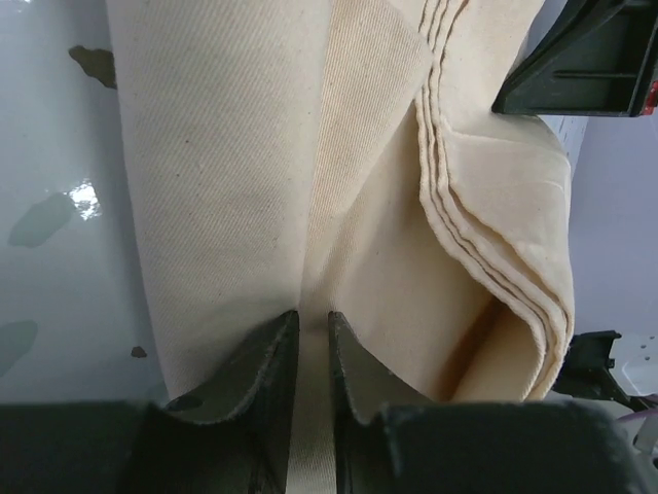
The cloth at (323,164) lies at roughly 14 cm from the camera.
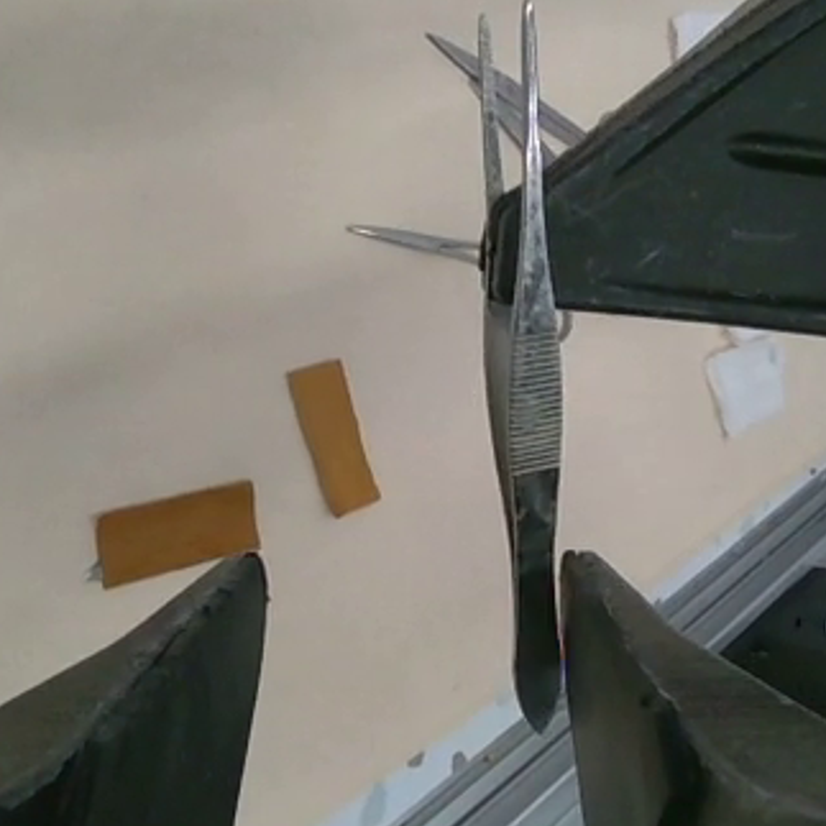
The tan cloth at (29,75) lies at roughly 30 cm from the camera.
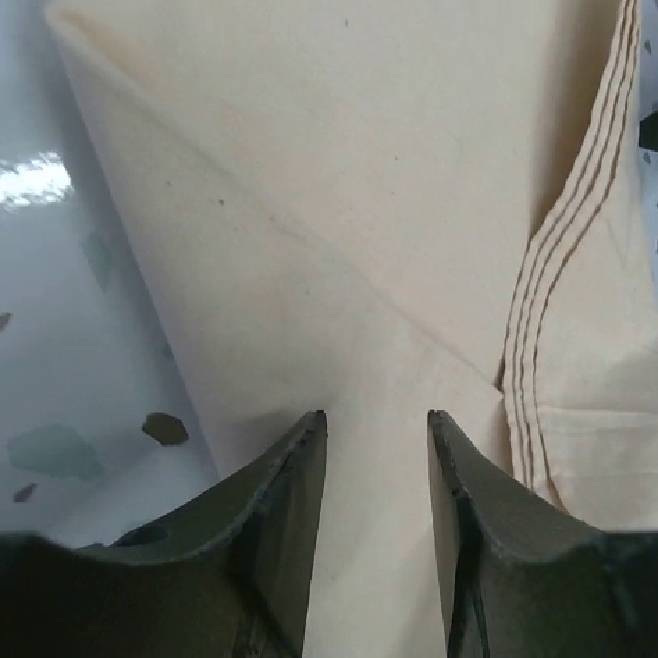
The cloth at (335,167) lies at roughly 18 cm from the camera.
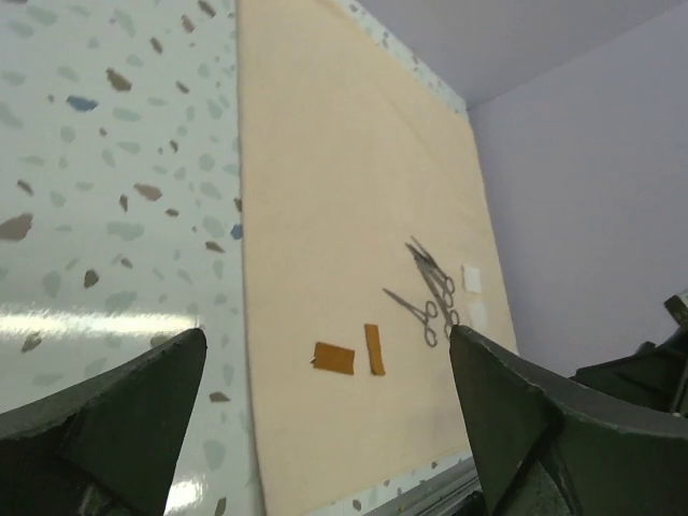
The tan cloth at (359,163) lies at roughly 54 cm from the camera.
